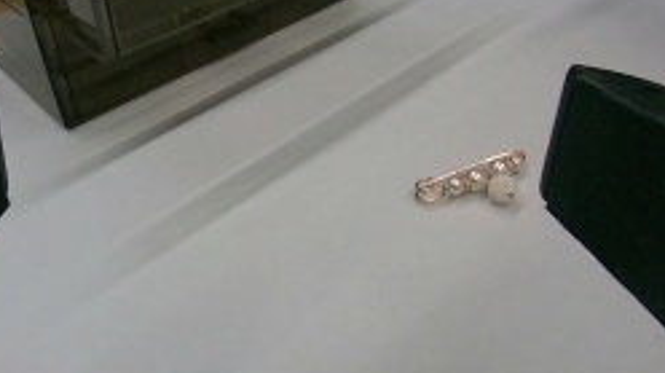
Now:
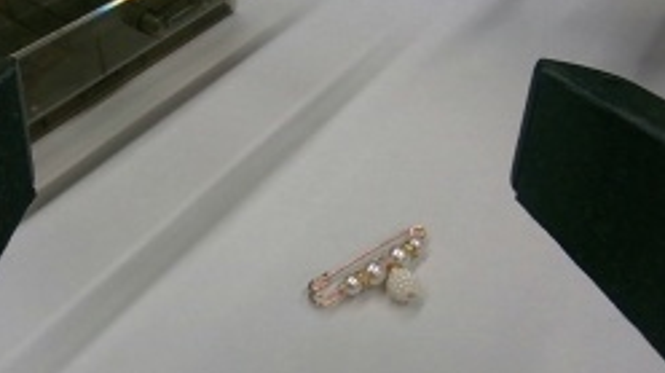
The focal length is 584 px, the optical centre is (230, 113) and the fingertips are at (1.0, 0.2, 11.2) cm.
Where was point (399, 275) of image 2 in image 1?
[499, 180]
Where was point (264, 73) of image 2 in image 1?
[376, 41]
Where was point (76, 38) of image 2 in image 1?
out of view
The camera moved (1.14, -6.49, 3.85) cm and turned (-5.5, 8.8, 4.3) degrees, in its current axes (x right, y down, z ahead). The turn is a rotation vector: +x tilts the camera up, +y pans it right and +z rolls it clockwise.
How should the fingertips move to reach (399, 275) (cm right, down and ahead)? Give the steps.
Match in image 1: (499, 180)
Lens distortion: small
Corrected for the turn = (499, 180) rotated by (5.5, -8.8, -4.3) degrees = (398, 106)
Disparity in y = 106 - 275 = -169 px
Pixels from centre = 106 - 113 = -7 px
Depth = (focal length * move down - pixels from centre * move ahead) / disparity = (584 * (-6.49) - (-7) * 3.85) / (-169) = (-3790.16 - (-26.95)) / (-169) = -3763.21 / (-169) = 22.3 cm
Right of the camera = (x - centre x) * depth / focal length = (399 - 230) * 22.3 / 584 = 6.5 cm
Down from the camera = (y - centre y) * depth / focal length = (275 - 113) * 22.3 / 584 = 6.2 cm
Offset = (right, down, depth) - fingertips = (6.5, 6.2, 22.3) - (1.0, 0.2, 11.2) = (5.5, 6.0, 11.1) cm
If I closed now, would that point be between the fingertips? no
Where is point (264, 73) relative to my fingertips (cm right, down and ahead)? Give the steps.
Match in image 1: (376, 41)
Lens distortion: small
Corrected for the turn = (376, 41) rotated by (5.5, -8.8, -4.3) degrees = (277, -22)
Disparity in y = -22 - 73 = -95 px
Pixels from centre = -22 - 113 = -135 px
Depth = (focal length * move down - pixels from centre * move ahead) / disparity = (584 * (-6.49) - (-135) * 3.85) / (-95) = (-3790.16 - (-519.75)) / (-95) = -3270.41 / (-95) = 34.4 cm
Right of the camera = (x - centre x) * depth / focal length = (264 - 230) * 34.4 / 584 = 2.0 cm
Down from the camera = (y - centre y) * depth / focal length = (73 - 113) * 34.4 / 584 = -2.4 cm
Offset = (right, down, depth) - fingertips = (2.0, -2.4, 34.4) - (1.0, 0.2, 11.2) = (1.0, -2.6, 23.2) cm
If I closed now, would that point be between the fingertips? no
